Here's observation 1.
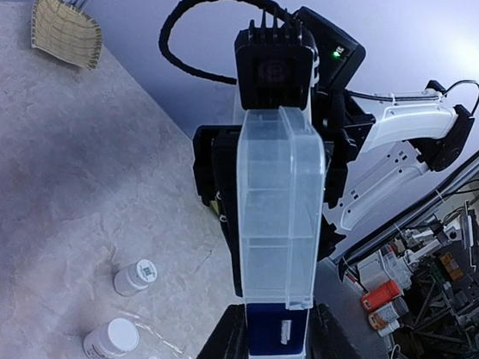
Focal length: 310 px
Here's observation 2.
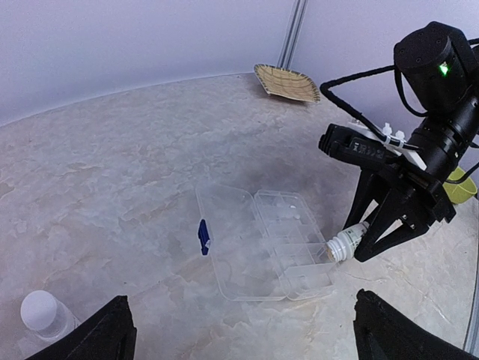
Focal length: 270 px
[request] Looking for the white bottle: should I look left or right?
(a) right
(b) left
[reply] a
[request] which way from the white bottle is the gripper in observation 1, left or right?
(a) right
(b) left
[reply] a
